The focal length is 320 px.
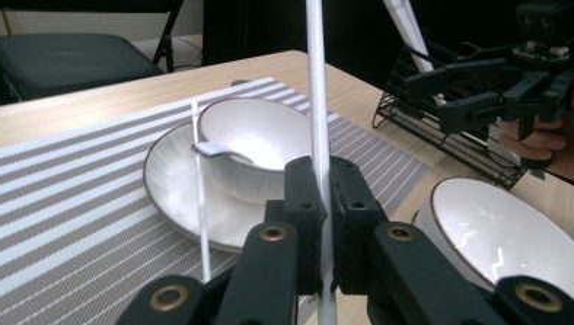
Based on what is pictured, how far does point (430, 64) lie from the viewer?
41.5 centimetres

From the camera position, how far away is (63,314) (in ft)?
0.644

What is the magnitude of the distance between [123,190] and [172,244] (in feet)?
0.248

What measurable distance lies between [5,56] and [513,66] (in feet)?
3.654

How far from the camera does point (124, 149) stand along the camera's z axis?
1.068ft

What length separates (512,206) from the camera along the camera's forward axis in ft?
0.823

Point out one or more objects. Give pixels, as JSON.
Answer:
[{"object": "chopstick", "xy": [315, 98]}]

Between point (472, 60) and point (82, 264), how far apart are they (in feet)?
1.218

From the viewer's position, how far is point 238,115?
310 mm

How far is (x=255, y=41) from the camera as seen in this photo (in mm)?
1554

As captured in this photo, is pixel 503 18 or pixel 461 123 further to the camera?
pixel 503 18

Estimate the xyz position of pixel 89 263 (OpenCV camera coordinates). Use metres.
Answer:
(-0.141, 0.072, 0.224)

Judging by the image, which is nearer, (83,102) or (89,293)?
(89,293)

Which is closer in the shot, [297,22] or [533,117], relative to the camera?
[533,117]

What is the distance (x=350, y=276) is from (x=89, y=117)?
14.68 inches

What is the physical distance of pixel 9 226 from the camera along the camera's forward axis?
23.3cm

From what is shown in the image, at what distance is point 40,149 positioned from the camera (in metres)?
0.299

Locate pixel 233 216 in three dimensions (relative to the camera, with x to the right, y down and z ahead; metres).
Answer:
(-0.047, 0.048, 0.279)
